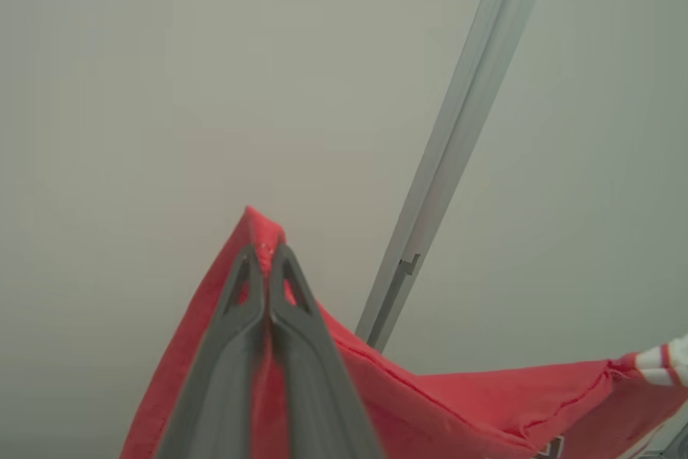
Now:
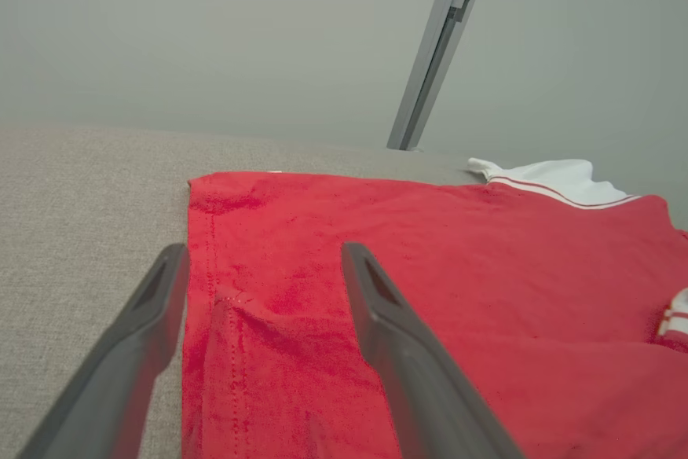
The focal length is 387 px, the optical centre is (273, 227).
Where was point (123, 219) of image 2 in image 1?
out of view
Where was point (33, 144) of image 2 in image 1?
out of view
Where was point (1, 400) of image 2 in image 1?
out of view
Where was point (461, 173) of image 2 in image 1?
out of view
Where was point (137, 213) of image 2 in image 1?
out of view
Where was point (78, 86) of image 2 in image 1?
out of view
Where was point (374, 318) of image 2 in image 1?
on the gripper
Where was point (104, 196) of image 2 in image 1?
out of view
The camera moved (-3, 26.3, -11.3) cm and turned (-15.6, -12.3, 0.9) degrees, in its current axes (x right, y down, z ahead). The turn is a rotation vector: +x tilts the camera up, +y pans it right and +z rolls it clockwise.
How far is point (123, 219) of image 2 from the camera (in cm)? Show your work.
Same point in image 1: out of view, so can't triangulate
Estimated depth ≈ 26.0 cm
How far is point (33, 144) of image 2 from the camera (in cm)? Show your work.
Same point in image 1: out of view, so can't triangulate
Estimated depth ≈ 34.9 cm
